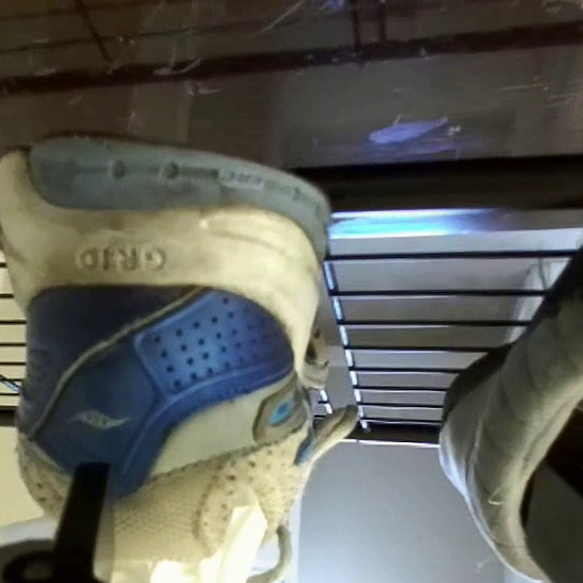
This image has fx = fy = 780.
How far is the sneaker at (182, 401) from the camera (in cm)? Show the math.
Real size ≈ 9.3 cm
Edges: (159, 145), (197, 560)
Size in pixels = √((197 - 159)² + (560 - 145)²) = 417 px
Depth = focal length × real size / size in pixels = 780 × 9.3 / 417 = 17.4 cm
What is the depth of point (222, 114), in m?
0.445
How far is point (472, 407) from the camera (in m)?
0.296
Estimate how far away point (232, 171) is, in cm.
17.2
